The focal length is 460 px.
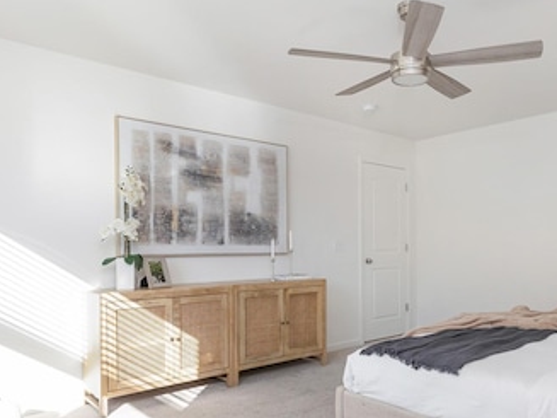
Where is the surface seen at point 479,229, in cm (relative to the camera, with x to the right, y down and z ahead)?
(236, 24, 512)

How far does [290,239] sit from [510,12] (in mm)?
2840

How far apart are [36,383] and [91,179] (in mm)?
1546

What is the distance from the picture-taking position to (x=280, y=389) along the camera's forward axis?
12.2 feet

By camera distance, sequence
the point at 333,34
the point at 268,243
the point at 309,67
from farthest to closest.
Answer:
1. the point at 268,243
2. the point at 309,67
3. the point at 333,34

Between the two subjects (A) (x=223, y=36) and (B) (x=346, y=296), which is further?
(B) (x=346, y=296)

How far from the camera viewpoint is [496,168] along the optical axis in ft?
16.4

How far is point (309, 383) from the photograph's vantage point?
12.6 ft

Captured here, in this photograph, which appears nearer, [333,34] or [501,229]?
[333,34]

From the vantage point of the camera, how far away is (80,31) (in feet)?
11.4

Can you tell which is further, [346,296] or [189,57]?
[346,296]

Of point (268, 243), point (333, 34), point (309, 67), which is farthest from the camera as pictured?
point (268, 243)

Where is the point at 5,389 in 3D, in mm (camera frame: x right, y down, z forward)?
(-1854, 1277, 3436)

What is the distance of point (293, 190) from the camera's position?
4913 mm

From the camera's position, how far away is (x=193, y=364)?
12.2 ft

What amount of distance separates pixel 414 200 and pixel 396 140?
2.62 ft

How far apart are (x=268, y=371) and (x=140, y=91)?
105 inches

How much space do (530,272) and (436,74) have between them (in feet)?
9.72

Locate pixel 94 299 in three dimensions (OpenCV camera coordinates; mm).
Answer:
(-1272, 665, 3499)

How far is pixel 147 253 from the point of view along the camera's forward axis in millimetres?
4052

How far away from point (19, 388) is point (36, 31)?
2.43 m

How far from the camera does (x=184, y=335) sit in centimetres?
371

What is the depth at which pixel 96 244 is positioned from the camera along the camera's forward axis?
12.8 feet
